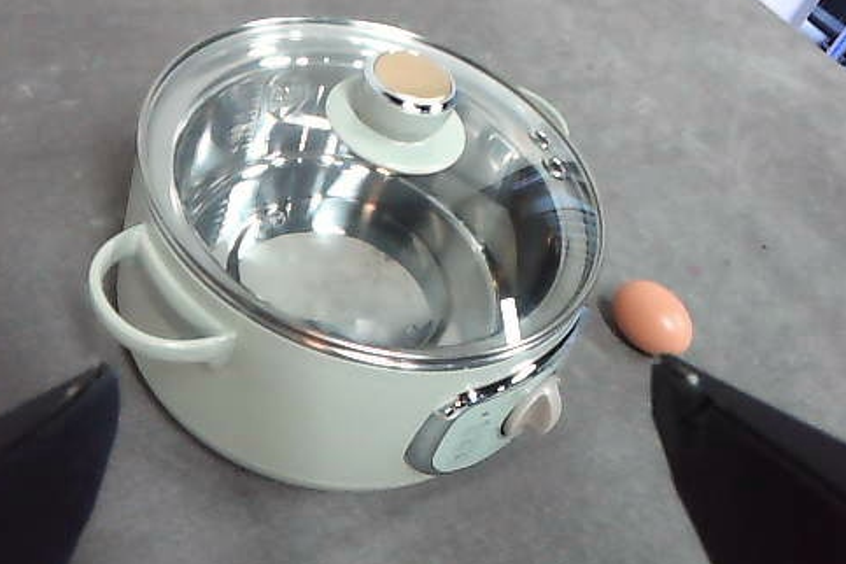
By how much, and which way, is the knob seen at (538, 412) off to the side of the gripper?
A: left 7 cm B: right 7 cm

B

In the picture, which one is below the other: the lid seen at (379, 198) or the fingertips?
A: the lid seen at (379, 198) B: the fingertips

B

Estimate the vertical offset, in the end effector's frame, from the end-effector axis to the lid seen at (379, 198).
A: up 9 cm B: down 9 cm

B

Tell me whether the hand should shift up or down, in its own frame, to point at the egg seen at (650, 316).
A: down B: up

A

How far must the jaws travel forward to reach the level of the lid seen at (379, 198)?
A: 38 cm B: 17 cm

A

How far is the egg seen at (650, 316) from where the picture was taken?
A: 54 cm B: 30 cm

A

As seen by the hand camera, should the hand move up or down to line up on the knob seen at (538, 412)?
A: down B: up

A

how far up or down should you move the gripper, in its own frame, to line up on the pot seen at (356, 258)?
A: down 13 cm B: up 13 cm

A

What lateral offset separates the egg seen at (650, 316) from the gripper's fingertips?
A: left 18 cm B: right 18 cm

B

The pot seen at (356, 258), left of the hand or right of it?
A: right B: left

B

